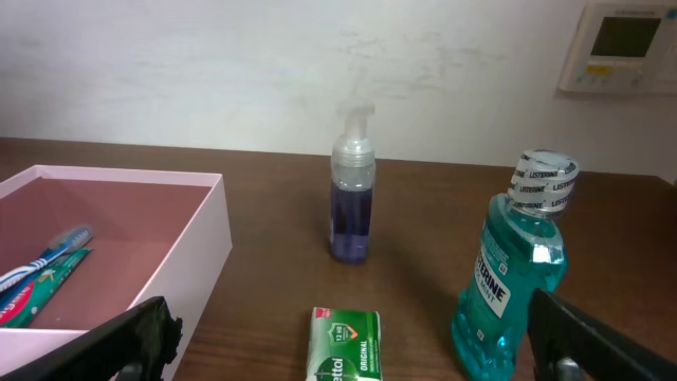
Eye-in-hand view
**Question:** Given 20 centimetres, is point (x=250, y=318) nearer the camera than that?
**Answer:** no

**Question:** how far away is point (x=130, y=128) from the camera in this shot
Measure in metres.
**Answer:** 0.631 metres

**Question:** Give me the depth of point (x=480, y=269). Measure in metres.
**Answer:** 0.239 metres

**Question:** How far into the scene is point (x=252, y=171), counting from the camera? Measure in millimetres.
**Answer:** 558 millimetres

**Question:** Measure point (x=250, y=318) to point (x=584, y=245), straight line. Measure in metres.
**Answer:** 0.409 metres

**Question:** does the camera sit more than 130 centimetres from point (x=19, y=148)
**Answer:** no

